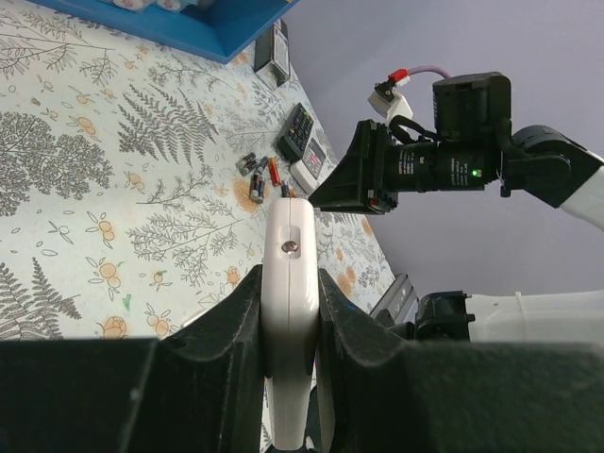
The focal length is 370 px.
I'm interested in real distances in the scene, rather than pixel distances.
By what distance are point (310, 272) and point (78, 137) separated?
278 mm

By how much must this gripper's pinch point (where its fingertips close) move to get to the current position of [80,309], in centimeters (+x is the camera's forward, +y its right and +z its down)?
(9.8, -14.3, 3.5)

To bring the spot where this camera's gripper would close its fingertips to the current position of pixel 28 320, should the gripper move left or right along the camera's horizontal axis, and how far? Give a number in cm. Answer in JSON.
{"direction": "left", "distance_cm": 16.0}

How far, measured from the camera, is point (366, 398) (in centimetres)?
4.3

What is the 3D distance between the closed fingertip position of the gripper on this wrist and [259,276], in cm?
2.4

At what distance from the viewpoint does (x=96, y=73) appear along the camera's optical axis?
0.342 meters

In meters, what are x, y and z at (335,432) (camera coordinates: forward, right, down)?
(0.066, 0.007, 0.036)

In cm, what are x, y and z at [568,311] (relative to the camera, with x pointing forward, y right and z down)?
(43.3, 32.4, 9.7)

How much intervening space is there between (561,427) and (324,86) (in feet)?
2.818

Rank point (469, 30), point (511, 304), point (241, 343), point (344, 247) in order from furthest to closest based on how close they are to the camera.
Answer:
1. point (469, 30)
2. point (344, 247)
3. point (511, 304)
4. point (241, 343)

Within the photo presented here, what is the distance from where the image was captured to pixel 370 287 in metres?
0.650

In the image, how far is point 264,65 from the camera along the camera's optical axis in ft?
2.009

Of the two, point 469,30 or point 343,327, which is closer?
point 343,327

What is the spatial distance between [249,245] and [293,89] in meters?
0.441

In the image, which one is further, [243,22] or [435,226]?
[435,226]

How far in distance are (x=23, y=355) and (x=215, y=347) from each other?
0.041 metres

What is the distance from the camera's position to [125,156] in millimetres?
331

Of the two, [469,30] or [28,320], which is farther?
[469,30]

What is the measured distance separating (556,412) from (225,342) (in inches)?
2.26

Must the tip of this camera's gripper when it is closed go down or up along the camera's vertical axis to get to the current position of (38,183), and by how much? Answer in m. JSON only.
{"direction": "up", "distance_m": 0.051}

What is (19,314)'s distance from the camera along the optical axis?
219 millimetres

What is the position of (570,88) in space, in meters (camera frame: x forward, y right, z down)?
(0.625, 0.472, -0.242)

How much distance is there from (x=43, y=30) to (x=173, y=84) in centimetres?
13.7

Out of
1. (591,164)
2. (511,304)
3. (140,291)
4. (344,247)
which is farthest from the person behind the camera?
(344,247)

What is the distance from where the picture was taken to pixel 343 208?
475 mm

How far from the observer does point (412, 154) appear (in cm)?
40.7

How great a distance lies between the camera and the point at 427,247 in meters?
0.789
